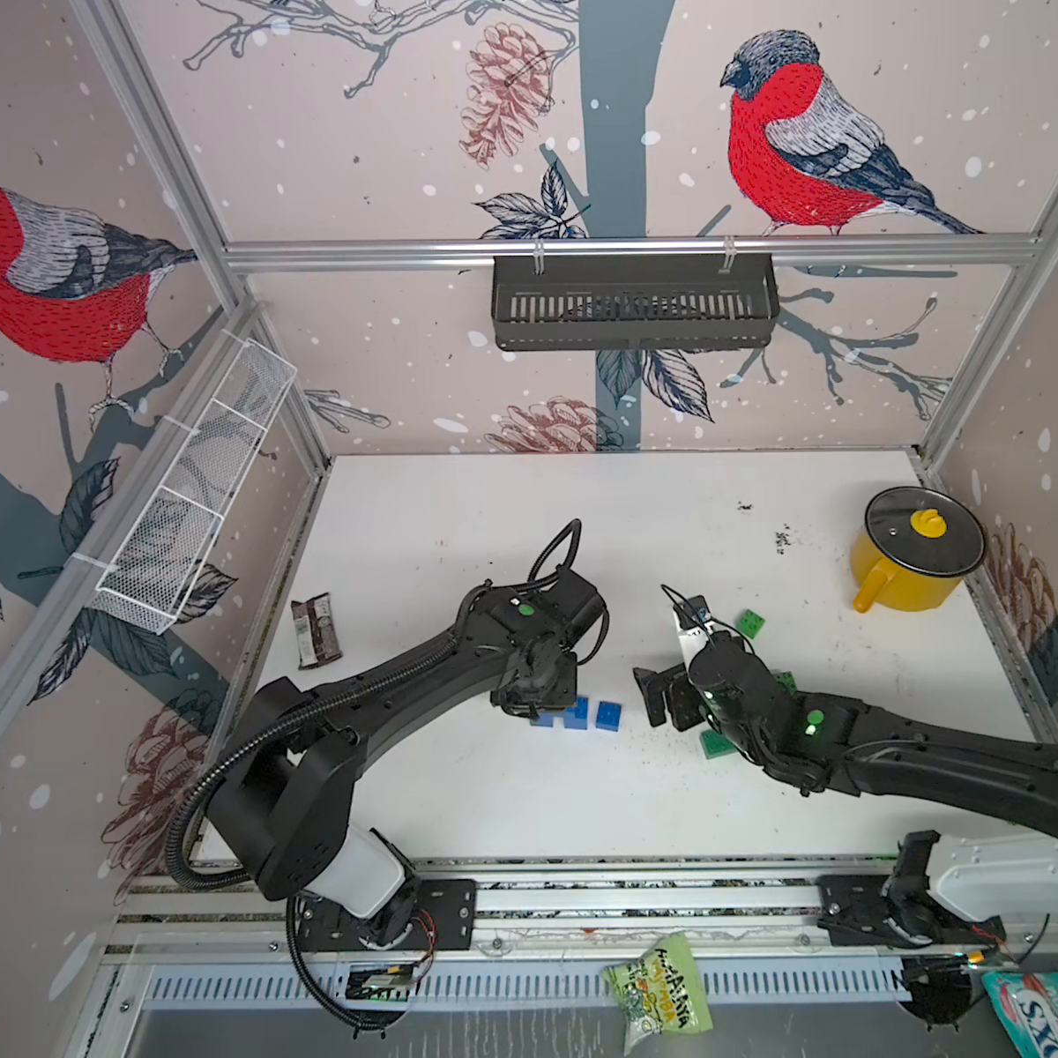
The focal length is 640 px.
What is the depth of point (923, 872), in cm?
64.2
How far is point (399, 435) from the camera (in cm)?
123.8
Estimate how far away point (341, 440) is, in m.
1.246
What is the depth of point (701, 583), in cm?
104.0
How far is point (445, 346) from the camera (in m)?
1.096
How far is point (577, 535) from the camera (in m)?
0.743
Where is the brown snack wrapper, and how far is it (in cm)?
(315, 629), 98.2 cm
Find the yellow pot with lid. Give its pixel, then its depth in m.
(917, 547), 0.945 m
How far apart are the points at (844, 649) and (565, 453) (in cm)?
61.9
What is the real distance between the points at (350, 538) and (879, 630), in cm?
88.6
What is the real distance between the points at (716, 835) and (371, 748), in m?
0.535
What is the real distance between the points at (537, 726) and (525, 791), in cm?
8.3
